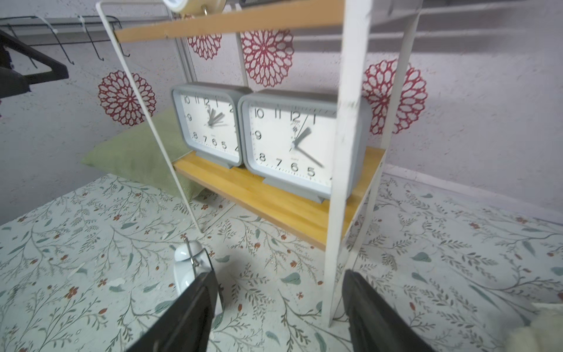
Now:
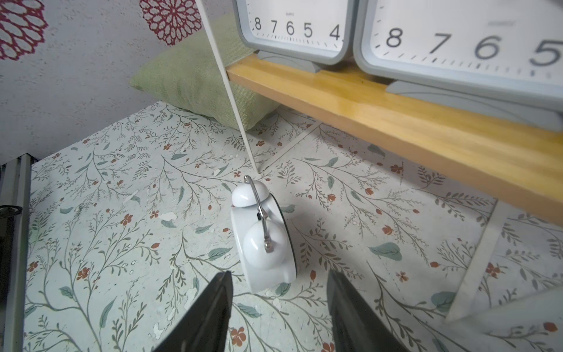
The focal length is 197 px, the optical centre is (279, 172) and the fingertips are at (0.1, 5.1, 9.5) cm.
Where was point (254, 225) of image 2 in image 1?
[188, 271]
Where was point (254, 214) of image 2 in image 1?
[190, 265]
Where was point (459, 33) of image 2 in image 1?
[284, 159]
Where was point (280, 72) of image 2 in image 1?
[208, 167]
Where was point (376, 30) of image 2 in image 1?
[254, 152]
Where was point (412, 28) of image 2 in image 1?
[268, 154]
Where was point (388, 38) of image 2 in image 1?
[260, 157]
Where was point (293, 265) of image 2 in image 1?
[219, 302]
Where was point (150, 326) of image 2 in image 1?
out of view
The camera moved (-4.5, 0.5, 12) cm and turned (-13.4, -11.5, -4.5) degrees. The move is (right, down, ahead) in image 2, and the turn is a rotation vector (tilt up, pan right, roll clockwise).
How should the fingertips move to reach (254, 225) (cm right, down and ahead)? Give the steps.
Match in image 1: (188, 271)
Lens distortion: small
With the camera's turn undone = (188, 271) rotated by (13.4, 11.5, 4.5) degrees = (233, 209)
Shift in x = 233 − 254 = -21 px
Pixels from centre = 233 − 279 = -46 px
Depth = (focal length × move right − pixels from centre × move ahead) ÷ shift = (197 × (-4.5) − (-46) × 12) ÷ (-21) = (-886.5 − (-552)) ÷ (-21) = -334.5 ÷ (-21) = 15.9 cm
Right of the camera ≈ -2.0 cm
Down from the camera ≈ 4.0 cm
Offset = (right, down, depth) − fingertips = (-2.0, 4.0, 15.9) − (0.1, 5.1, 9.5) = (-2.1, -1.1, 6.4) cm
Between the fingers? no
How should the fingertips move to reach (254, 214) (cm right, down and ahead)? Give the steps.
Match in image 1: (190, 265)
Lens distortion: small
With the camera's turn undone = (190, 265) rotated by (13.4, 11.5, 4.5) degrees = (234, 205)
Shift in x = 234 − 254 = -20 px
Pixels from centre = 234 − 279 = -45 px
Depth = (focal length × move right − pixels from centre × move ahead) ÷ shift = (197 × (-4.5) − (-45) × 12) ÷ (-20) = (-886.5 − (-540)) ÷ (-20) = -346.5 ÷ (-20) = 17.3 cm
Right of the camera ≈ -2.2 cm
Down from the camera ≈ 3.4 cm
Offset = (right, down, depth) − fingertips = (-2.2, 3.4, 17.3) − (0.1, 5.1, 9.5) = (-2.3, -1.7, 7.8) cm
Between the fingers? no
